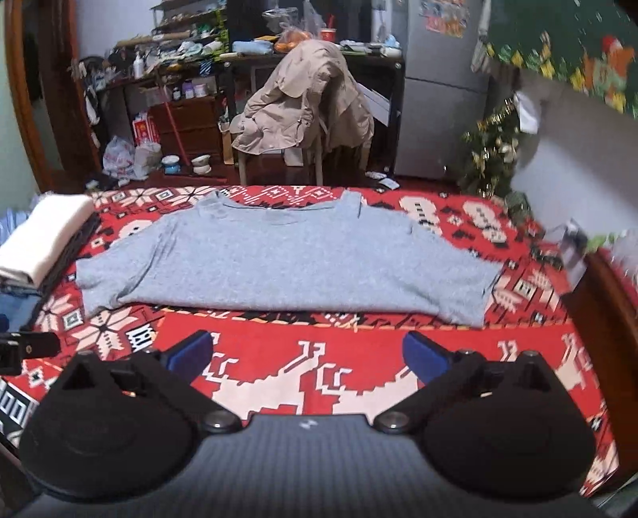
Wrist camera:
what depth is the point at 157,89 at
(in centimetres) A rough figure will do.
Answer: 157 centimetres.
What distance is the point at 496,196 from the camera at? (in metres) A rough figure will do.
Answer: 1.27 metres.
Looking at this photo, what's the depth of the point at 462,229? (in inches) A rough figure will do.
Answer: 18 inches.
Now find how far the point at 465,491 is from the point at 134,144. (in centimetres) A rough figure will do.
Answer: 247 centimetres.
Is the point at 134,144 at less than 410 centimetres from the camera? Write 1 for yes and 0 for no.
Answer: 1
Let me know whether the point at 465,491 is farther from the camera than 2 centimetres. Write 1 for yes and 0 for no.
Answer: 1
